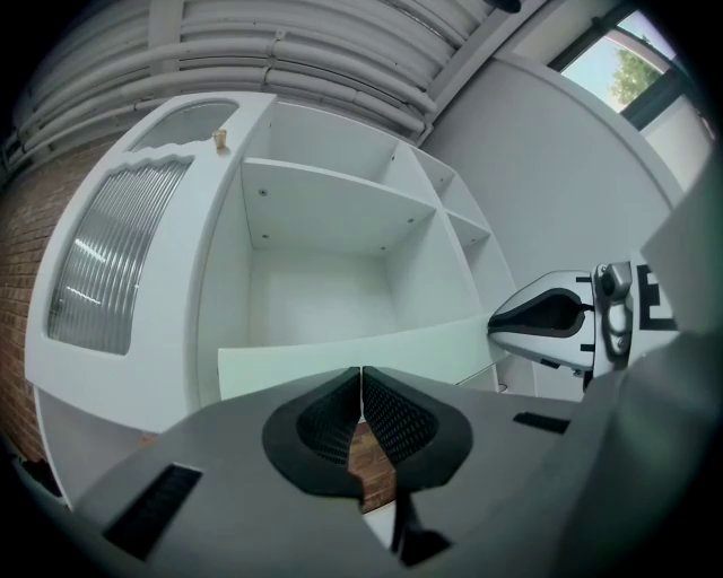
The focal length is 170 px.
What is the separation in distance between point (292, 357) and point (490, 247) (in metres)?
0.630

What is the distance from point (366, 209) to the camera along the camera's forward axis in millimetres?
330

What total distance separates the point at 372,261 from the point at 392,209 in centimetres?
20.5

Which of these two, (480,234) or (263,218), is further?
(480,234)

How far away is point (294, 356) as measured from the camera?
0.109 metres

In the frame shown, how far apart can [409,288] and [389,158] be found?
45.6 centimetres

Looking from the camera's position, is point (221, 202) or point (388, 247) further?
point (388, 247)

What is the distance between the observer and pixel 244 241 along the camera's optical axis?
284 mm

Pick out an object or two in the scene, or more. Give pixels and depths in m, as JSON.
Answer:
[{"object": "board", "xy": [338, 359], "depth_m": 0.115}]

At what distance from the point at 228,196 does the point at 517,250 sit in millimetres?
1036

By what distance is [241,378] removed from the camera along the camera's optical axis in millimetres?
97

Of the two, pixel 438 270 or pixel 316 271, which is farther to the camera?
pixel 316 271

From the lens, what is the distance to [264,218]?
0.299 meters

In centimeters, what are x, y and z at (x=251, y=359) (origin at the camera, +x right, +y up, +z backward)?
(-7.7, -5.2, -10.2)

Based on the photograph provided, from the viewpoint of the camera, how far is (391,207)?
334 millimetres

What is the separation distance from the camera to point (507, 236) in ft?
2.232

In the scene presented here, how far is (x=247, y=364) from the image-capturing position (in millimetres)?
101

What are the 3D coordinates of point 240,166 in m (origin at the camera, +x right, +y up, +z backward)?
(-0.174, 0.173, -0.185)
